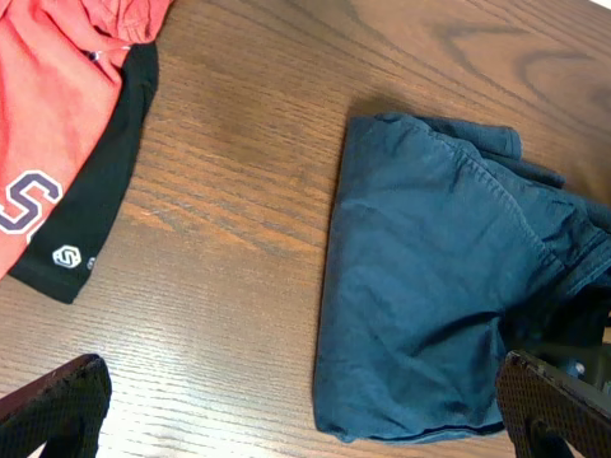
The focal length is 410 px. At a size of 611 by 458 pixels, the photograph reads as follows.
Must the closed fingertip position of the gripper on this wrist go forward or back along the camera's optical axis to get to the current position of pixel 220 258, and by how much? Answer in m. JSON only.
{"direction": "forward", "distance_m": 0.253}

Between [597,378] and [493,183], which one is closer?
[597,378]

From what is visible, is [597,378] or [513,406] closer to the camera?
[513,406]

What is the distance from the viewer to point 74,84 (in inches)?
12.17

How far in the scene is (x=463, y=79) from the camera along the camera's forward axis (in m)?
0.413

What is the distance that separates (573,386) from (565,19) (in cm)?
50.9

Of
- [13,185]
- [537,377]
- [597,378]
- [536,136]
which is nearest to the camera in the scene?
[537,377]

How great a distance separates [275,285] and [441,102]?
24.0 centimetres

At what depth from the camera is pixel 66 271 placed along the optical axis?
1.022ft

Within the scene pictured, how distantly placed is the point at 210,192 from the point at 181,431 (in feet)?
0.648

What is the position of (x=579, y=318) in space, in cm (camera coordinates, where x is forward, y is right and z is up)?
(39.3, 26.3, -8.6)

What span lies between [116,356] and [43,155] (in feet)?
0.538

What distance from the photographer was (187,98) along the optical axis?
1.143 ft

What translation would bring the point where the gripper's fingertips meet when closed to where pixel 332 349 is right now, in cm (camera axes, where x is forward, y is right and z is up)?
(26.3, 2.5, -7.0)

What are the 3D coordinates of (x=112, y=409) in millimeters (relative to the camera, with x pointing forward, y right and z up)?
(323, -152, -142)

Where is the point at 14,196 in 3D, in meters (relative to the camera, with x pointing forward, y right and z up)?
(0.300, -0.213, 0.024)

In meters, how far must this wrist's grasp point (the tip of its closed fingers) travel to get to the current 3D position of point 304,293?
0.270

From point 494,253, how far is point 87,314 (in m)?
0.364

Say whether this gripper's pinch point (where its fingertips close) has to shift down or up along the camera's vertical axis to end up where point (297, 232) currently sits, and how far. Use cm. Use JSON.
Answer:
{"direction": "up", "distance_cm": 3.1}

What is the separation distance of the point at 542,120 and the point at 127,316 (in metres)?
0.447

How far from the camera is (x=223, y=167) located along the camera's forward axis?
1.156 ft

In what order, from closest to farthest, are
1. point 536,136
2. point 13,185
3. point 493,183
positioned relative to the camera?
point 13,185, point 493,183, point 536,136

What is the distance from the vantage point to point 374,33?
0.392m

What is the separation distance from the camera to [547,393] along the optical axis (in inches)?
3.07

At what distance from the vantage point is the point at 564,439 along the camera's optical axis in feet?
0.239

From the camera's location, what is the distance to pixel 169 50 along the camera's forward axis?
347mm

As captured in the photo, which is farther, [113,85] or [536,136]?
[536,136]
